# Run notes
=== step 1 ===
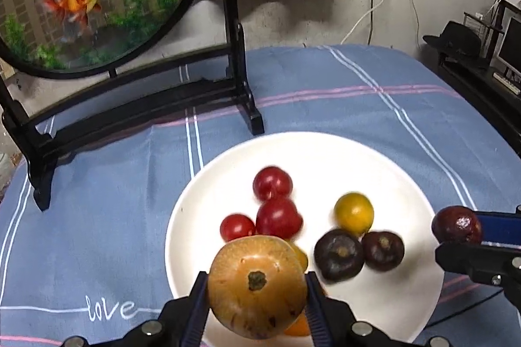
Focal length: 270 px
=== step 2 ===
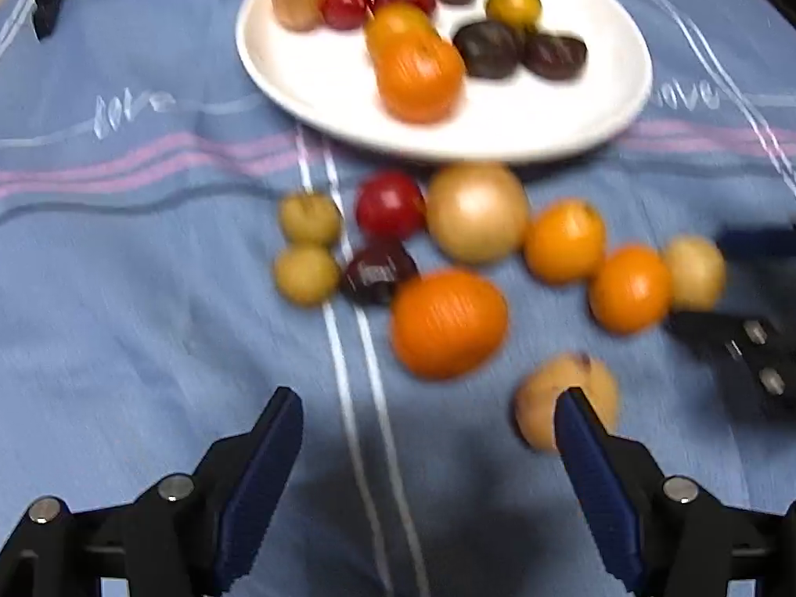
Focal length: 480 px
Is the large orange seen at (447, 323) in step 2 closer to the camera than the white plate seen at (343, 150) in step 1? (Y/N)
Y.
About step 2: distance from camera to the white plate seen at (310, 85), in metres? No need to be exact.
0.25 m.
